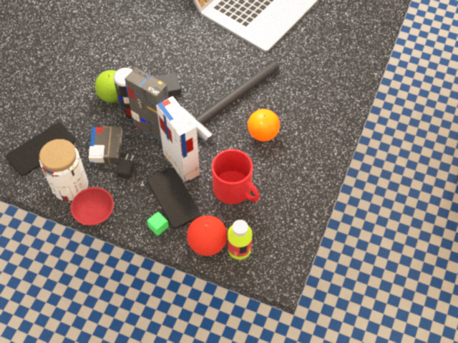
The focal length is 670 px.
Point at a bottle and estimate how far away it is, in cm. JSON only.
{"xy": [239, 240], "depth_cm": 134.8}
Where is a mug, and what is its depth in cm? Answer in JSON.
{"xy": [232, 172], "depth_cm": 152.4}
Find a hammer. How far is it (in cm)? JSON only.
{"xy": [229, 101], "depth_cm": 160.8}
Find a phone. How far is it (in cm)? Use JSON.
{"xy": [31, 148], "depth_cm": 155.3}
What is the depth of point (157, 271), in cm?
217.0
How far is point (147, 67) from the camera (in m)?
1.690
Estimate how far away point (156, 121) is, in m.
1.508
